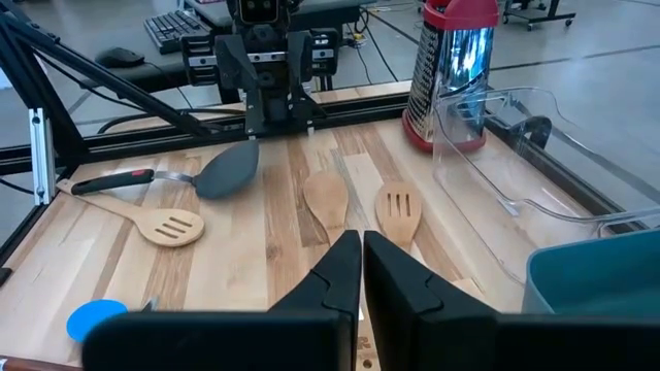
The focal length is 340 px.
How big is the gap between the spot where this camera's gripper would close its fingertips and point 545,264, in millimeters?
246

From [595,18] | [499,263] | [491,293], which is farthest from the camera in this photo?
[595,18]

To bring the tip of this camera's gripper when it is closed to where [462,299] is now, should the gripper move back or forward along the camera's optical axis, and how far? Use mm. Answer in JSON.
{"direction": "back", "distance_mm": 48}

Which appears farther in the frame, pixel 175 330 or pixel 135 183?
pixel 135 183

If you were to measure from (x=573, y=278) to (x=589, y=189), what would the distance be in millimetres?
189

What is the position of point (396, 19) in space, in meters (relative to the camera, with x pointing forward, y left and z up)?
(4.321, -0.862, 2.206)

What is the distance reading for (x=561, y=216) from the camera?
0.397 m

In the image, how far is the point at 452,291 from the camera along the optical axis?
65 millimetres

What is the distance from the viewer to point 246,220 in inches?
17.70

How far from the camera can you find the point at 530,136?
21.10 inches

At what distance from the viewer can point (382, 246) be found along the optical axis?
88 millimetres

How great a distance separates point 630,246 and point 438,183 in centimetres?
22.8

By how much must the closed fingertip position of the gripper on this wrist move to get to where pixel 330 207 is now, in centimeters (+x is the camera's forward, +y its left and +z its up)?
(34.0, 1.0, -0.7)

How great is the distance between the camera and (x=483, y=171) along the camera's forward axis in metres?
0.500

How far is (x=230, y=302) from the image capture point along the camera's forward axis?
1.144ft

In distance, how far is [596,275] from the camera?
1.010 feet

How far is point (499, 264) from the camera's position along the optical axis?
14.39 inches

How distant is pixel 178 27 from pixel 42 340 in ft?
3.201

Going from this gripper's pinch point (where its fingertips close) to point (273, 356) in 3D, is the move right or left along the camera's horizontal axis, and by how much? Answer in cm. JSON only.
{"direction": "left", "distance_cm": 1.6}

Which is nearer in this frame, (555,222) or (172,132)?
(555,222)

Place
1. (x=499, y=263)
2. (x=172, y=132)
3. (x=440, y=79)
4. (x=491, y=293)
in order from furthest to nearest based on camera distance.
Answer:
(x=172, y=132) → (x=440, y=79) → (x=499, y=263) → (x=491, y=293)

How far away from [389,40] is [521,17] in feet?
7.279

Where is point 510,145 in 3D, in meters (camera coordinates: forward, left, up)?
(0.544, -0.296, 0.070)

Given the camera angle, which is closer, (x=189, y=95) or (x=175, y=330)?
(x=175, y=330)

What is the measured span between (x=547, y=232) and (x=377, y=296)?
0.402m

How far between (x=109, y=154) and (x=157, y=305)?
14.80 inches

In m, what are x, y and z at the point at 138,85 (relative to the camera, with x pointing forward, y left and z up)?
(0.798, 0.461, 0.250)
